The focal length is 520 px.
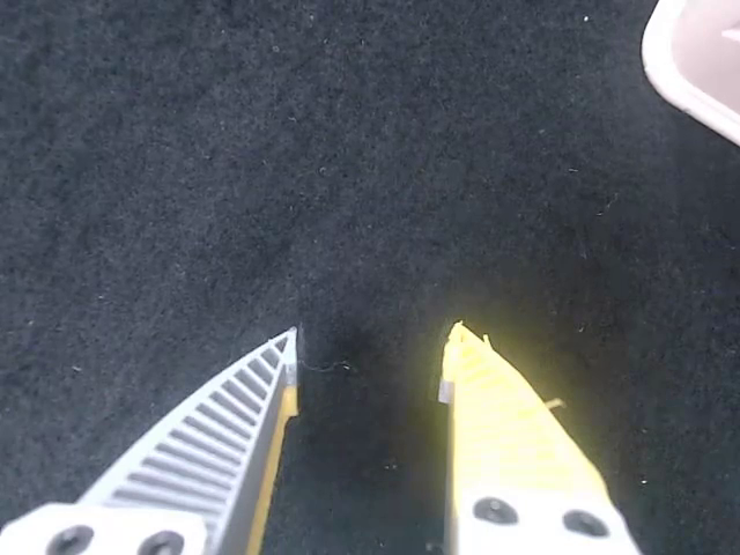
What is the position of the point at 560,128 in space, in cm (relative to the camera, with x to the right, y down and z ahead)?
(6.2, -4.3, 16.1)

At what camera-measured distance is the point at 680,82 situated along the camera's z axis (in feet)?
0.533

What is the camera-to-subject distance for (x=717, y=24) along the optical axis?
5.90 inches

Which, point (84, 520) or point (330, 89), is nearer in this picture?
point (84, 520)

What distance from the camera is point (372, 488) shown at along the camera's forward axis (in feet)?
0.474

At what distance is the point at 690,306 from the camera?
0.161 metres

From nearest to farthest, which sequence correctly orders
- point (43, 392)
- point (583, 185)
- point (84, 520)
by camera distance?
1. point (84, 520)
2. point (43, 392)
3. point (583, 185)

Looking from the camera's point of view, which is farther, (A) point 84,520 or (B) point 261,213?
(B) point 261,213

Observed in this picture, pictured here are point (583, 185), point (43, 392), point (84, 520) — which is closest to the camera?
point (84, 520)

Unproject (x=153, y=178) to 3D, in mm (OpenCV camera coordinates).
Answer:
(-56, -25, 145)

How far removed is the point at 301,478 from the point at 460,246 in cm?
7.9

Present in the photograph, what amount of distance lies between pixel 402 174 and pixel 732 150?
108 millimetres

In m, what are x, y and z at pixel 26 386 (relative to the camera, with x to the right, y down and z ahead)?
(-0.086, 0.030, 0.137)

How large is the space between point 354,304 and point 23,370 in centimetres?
8.8

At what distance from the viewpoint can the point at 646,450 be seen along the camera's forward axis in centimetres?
15.5

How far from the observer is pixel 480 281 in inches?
6.07

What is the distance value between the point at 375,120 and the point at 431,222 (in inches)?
1.35

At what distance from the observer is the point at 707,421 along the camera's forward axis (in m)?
0.158

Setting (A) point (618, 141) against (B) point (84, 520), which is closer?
(B) point (84, 520)

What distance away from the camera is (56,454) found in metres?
0.136

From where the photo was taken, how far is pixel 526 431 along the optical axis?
9.3cm

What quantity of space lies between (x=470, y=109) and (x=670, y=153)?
65mm

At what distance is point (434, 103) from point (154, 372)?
0.362ft
